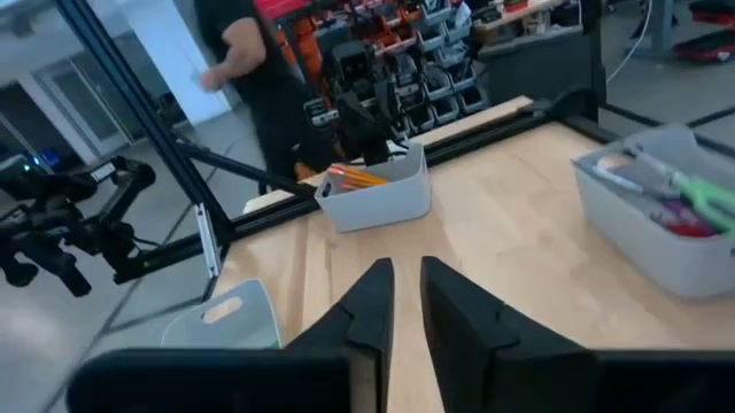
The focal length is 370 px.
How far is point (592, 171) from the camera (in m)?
0.442
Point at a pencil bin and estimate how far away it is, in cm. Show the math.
Position in the image: (392, 202)
Endpoints: (325, 213), (427, 176)
Apparent size = √((427 − 325)² + (213 − 176)²) = 109 px
True size ≈ 18.6 cm
Depth = focal length × true size / apparent size = 370 × 18.6 / 109 = 63.1 cm
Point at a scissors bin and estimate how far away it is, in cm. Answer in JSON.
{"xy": [687, 263], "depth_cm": 32.3}
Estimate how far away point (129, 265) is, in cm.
80.5
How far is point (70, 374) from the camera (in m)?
2.072
